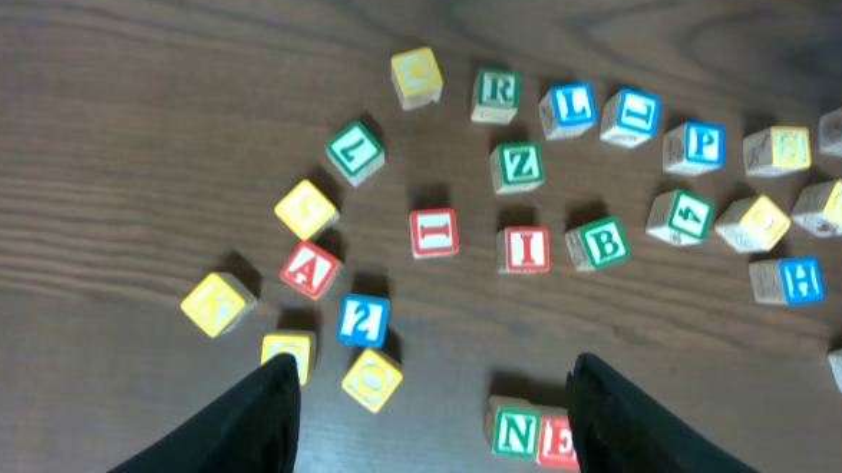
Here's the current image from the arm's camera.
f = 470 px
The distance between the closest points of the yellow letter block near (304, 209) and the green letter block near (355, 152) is 2.0cm.
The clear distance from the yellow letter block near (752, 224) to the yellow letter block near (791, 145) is 2.7cm.
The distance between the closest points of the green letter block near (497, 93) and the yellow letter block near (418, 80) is 2.3cm.
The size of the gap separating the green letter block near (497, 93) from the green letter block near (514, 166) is 2.2cm.
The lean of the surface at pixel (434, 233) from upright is 89 degrees.
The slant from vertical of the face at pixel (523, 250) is 89 degrees.
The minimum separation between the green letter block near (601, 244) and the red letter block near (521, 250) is 2.1cm.
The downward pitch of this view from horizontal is 83 degrees.
